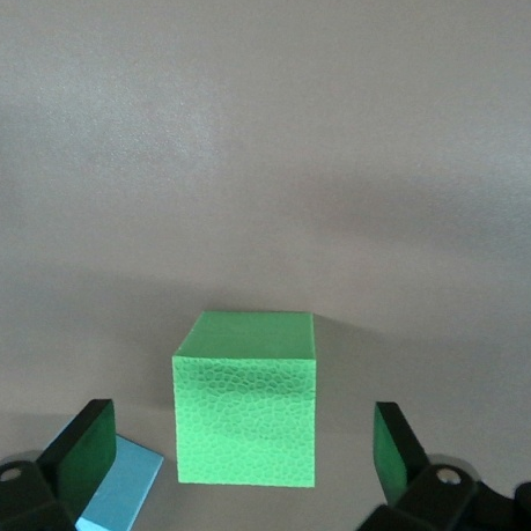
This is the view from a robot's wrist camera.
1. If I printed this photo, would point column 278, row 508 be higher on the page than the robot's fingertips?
No.
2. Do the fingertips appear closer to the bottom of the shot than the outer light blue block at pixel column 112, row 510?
No.
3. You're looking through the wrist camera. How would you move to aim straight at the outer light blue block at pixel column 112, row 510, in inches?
The move is 2.7 in left and 2.6 in down.
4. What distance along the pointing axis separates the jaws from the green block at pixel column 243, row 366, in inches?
0.9 in along the approach axis.
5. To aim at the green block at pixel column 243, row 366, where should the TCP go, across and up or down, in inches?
You'd go 0.1 in left and 0.6 in up.
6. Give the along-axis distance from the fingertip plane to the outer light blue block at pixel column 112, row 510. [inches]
1.9 in ahead.
